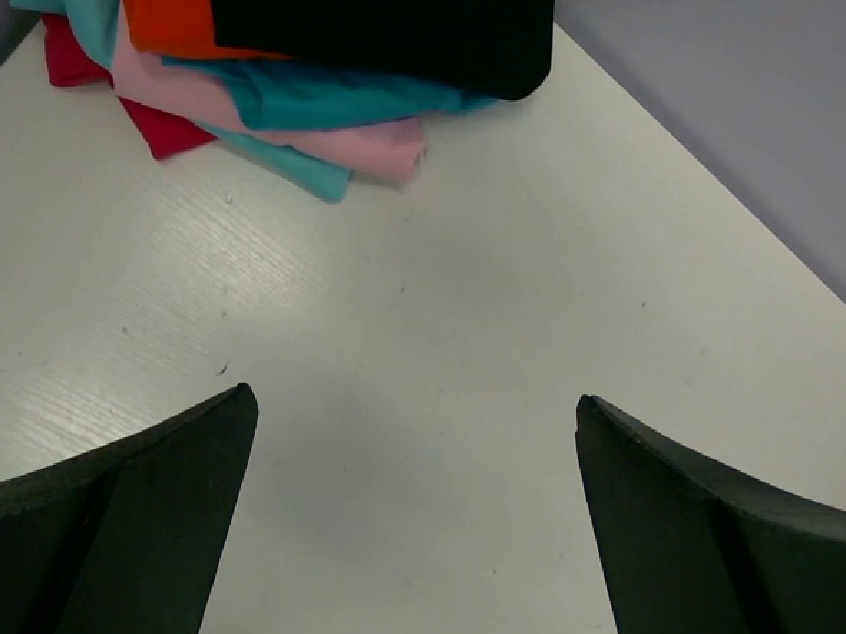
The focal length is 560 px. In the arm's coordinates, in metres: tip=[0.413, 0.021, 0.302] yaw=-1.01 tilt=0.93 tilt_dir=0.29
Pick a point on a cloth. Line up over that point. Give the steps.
Cloth: pixel (478, 40)
Spot straight below the gripper: (300, 361)
Offset right in the picture ≈ 0.108 m
Offset up in the picture ≈ 0.224 m
Picture right, in the arm's axes = (cos(yaw), sin(yaw)) = (cos(-1.01), sin(-1.01)) = (0.532, -0.847)
Picture up, in the arm's axes = (-sin(yaw), cos(yaw)) = (0.847, 0.532)
Move = offset right × picture right + offset up × picture up = 0.108 × (0.532, -0.847) + 0.224 × (0.847, 0.532) = (0.247, 0.028) m
Target = tip + move = (0.413, 0.021) + (0.247, 0.028) = (0.660, 0.049) m
Distance to move = √(0.247² + 0.028²) = 0.249 m
Lined up to begin with (within 0.02 m)? 0.249 ≥ 0.02, so no
